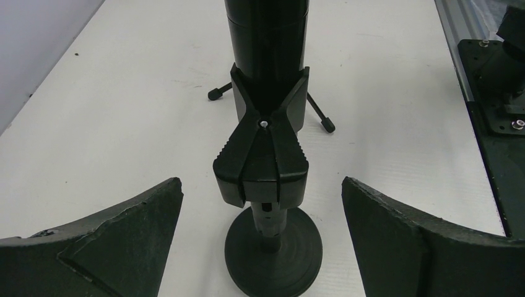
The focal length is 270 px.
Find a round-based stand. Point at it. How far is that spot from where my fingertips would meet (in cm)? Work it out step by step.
Where the fingertips would meet: pixel (262, 184), depth ~ 14.9 cm
Round-based stand: pixel (278, 275), depth ~ 28.0 cm
Forward = object depth - fingertip depth = 28.0 - 14.9 = 13.1 cm
Right of the fingertips ~ 1.5 cm
Down from the fingertips ~ 11.2 cm
Total distance = sqrt(forward**2 + right**2 + down**2) = sqrt(13.1**2 + 1.5**2 + 11.2**2) = 17.3 cm
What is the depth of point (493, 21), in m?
0.49
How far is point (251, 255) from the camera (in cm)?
29.2
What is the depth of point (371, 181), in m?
0.34
